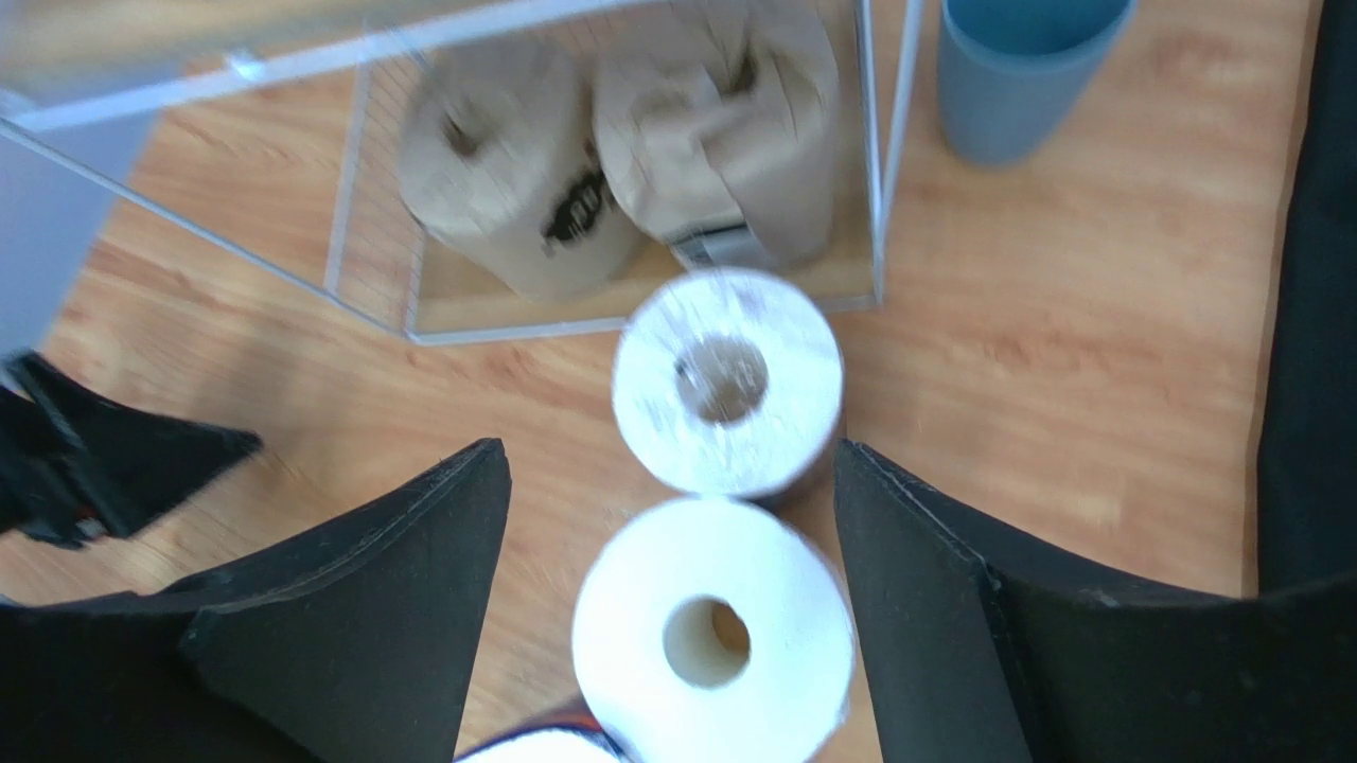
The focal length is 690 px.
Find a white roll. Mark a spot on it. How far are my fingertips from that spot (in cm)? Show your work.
Where the fingertips would meet: pixel (667, 458), depth ~ 14.9 cm
White roll: pixel (727, 367), depth ~ 28.8 cm
Forward = object depth - fingertip depth = 28.8 - 14.9 = 13.9 cm
Right of the fingertips ~ 2.5 cm
Down from the fingertips ~ -2.2 cm
Straight-line distance = sqrt(forward**2 + right**2 + down**2) = sqrt(13.9**2 + 2.5**2 + (-2.2)**2) = 14.3 cm
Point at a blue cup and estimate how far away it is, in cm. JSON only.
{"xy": [1001, 67], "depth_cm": 29.4}
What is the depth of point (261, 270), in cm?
50.8
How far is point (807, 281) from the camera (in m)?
0.398
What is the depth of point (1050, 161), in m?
0.379
